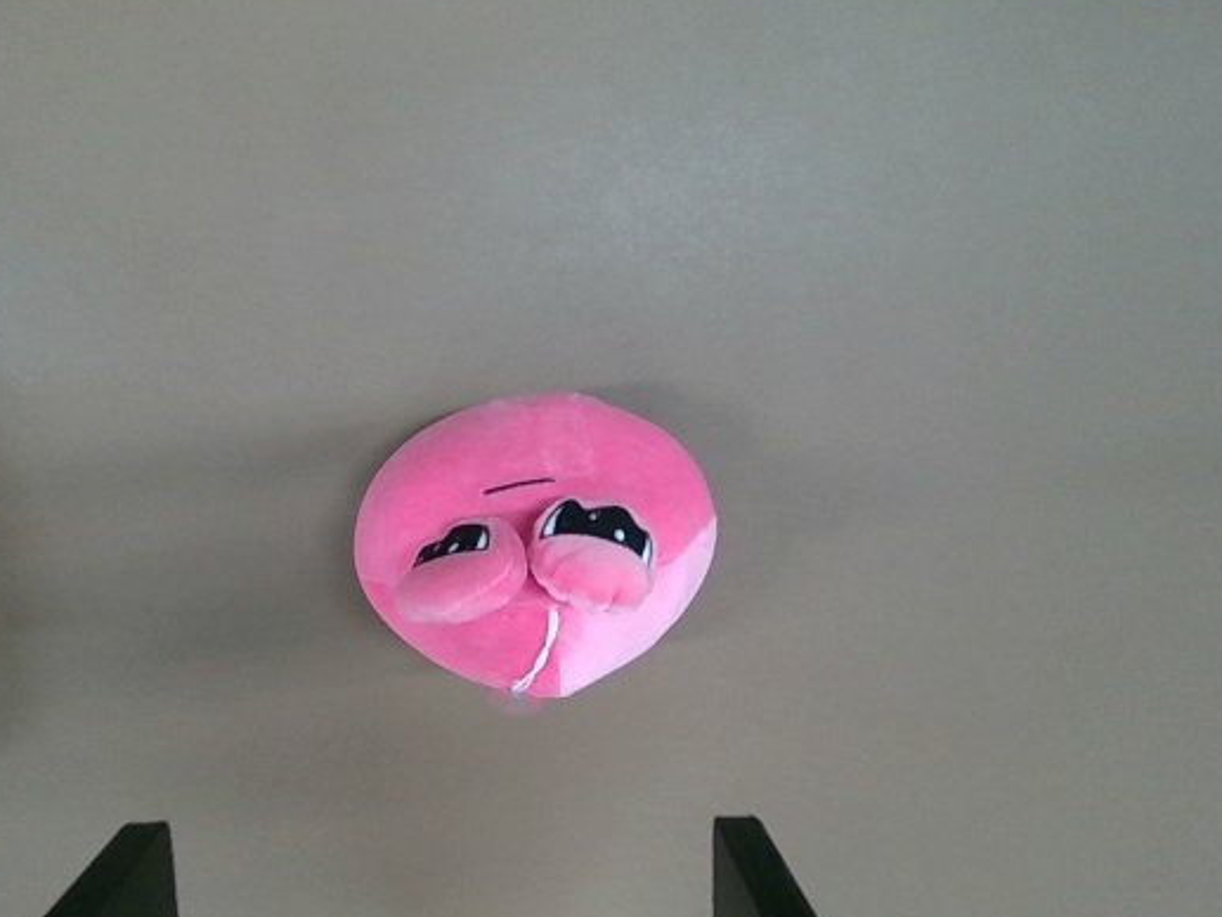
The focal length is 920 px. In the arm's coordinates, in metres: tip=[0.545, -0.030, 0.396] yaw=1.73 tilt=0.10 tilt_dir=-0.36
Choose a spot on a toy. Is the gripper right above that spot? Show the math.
Toy: pixel (537, 532)
Where the gripper would land: (500, 534)
Gap right in the image ≈ 0.016 m
Gap up in the image ≈ -0.002 m
Image right, in the arm's axes = (cos(yaw), sin(yaw)) = (cos(1.73), sin(1.73)) = (-0.159, 0.987)
Image up, in the arm's axes = (-sin(yaw), cos(yaw)) = (-0.987, -0.159)
Move = gap right × image right + gap up × image up = 0.016 × (-0.159, 0.987) + (-0.002) × (-0.987, -0.159) = (-0.001, 0.016) m
Target = tip + move = (0.545, -0.030) + (-0.001, 0.016) = (0.544, -0.014) m
Length of the move = √((-0.001)² + 0.016²) = 0.016 m
Lined up (within 0.02 m)? 0.016 < 0.02, so yes
